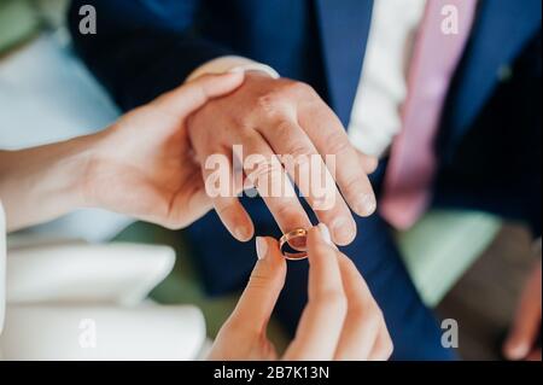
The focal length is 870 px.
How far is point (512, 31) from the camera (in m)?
0.75
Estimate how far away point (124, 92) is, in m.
0.76
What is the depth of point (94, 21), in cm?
77.1
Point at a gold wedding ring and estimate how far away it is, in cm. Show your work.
Location: (288, 244)
Opposite edges: (291, 260), (297, 228)
Size in the image = sqrt((297 - 291)^2 + (260 - 228)^2) = 33 px
Physical size ≈ 2.0 cm
Depth = focal length * physical size / size in the image = 870 * 2.0 / 33 = 52.7 cm
